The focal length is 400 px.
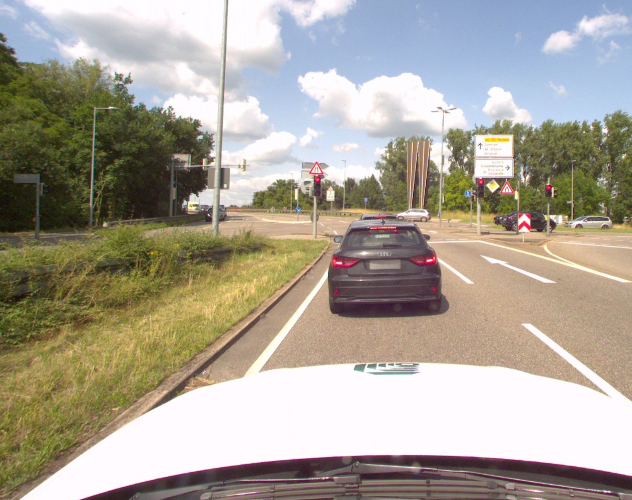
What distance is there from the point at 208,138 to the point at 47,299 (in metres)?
54.6

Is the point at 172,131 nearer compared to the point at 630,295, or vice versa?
the point at 630,295

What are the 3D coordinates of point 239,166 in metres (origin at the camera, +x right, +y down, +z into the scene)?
(-7.14, -8.11, 40.13)

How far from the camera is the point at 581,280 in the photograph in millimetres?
7923

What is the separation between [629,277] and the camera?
8137 millimetres

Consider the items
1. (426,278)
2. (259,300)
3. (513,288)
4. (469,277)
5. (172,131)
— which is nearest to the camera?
(426,278)

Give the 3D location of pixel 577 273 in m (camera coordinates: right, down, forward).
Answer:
(6.28, 0.58, 8.82)

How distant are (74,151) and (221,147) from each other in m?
32.0

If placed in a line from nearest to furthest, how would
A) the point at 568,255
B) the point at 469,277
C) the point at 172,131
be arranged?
the point at 469,277 < the point at 568,255 < the point at 172,131

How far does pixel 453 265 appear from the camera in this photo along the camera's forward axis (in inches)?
410

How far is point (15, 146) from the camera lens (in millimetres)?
26613

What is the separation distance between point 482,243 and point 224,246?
36.4 feet

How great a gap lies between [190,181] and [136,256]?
45.4m

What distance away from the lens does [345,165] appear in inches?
2353

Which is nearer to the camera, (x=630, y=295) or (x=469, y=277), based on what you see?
(x=630, y=295)

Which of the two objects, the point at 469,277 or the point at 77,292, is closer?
the point at 77,292

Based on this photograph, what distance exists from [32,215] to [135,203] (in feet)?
64.5

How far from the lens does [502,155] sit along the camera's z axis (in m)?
21.5

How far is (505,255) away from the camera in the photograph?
40.6 feet

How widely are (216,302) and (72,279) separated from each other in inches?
70.4

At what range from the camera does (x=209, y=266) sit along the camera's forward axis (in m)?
9.23

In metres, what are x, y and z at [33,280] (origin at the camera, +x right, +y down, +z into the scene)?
(-3.27, 0.31, 5.44)

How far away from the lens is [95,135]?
33028 millimetres
